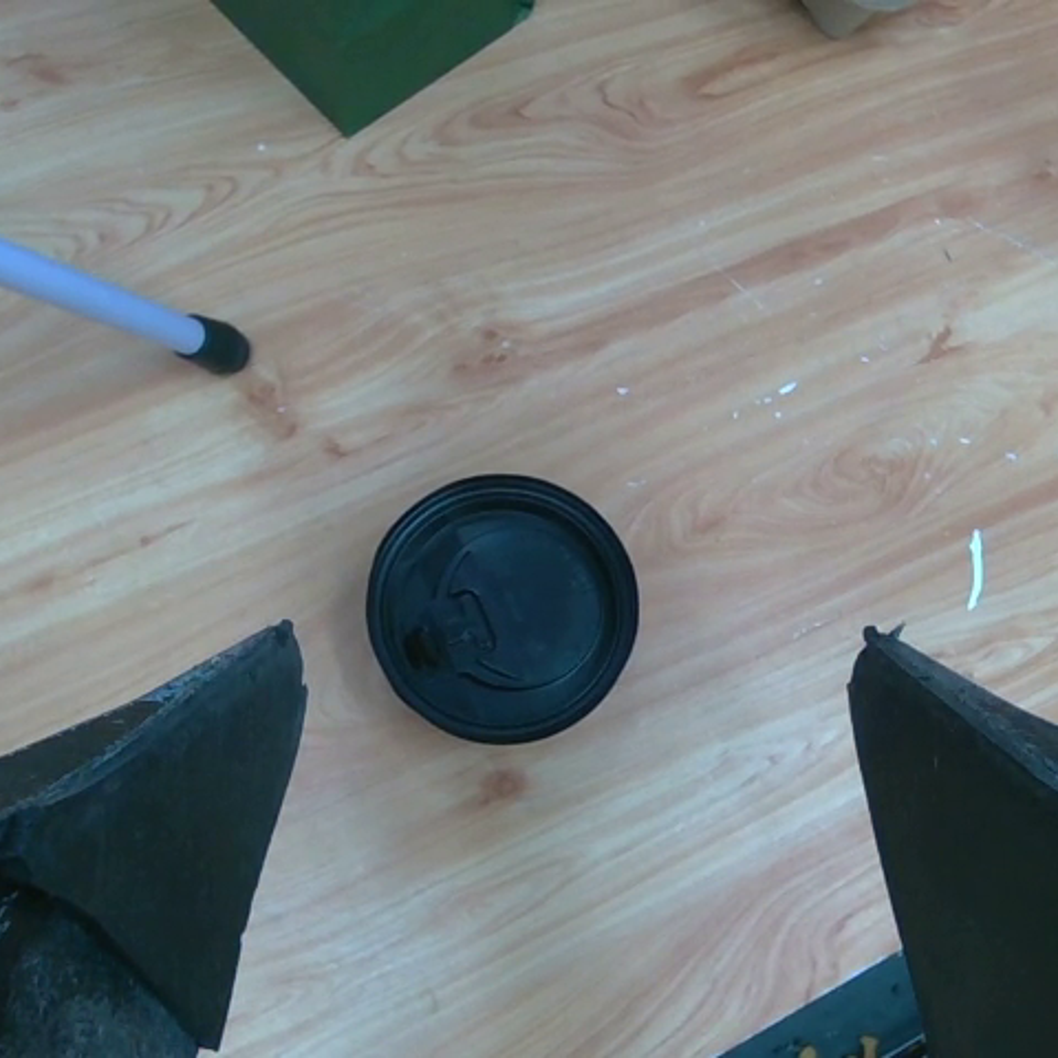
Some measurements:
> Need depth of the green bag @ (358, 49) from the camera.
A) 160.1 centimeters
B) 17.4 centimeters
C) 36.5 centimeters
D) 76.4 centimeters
C) 36.5 centimeters
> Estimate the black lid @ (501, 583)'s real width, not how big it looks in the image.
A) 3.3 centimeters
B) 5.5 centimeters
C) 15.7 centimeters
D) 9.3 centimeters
D) 9.3 centimeters
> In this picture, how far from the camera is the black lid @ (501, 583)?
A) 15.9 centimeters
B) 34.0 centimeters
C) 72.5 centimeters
B) 34.0 centimeters
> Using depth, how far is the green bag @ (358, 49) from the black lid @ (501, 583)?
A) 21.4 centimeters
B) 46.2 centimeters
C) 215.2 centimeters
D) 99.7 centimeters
A) 21.4 centimeters
